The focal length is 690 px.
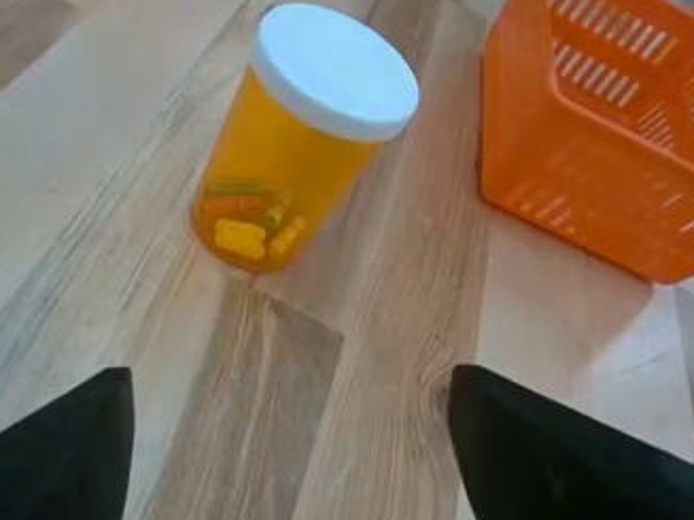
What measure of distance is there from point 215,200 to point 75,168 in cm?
4.6

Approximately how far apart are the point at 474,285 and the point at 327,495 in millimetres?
107

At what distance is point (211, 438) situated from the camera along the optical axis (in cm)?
17.0

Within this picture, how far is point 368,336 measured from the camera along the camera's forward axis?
0.712 ft

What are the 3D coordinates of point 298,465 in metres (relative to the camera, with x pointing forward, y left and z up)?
(0.177, 0.013, -0.054)

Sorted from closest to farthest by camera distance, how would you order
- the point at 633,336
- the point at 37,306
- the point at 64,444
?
the point at 64,444
the point at 37,306
the point at 633,336

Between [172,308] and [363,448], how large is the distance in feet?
0.21

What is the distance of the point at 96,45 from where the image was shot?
0.24m

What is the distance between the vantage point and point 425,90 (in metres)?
0.33

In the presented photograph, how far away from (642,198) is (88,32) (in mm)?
212

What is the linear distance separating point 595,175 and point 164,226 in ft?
0.52

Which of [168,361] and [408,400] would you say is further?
[408,400]

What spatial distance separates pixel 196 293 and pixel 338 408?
0.171ft

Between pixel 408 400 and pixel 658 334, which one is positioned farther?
pixel 658 334

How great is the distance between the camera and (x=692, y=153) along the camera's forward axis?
339 mm

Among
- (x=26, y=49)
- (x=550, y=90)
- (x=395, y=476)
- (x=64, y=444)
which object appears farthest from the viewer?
(x=550, y=90)

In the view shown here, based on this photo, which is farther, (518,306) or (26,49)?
(518,306)

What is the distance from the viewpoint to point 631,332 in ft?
0.93

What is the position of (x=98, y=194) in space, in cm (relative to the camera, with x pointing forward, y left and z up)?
(20.1, 7.5, 2.0)

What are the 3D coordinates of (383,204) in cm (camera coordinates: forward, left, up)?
(26.2, -1.2, 2.0)

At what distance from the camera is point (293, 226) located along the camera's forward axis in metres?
0.20

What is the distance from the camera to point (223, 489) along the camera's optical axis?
6.42 inches

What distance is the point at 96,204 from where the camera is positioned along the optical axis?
0.649 ft
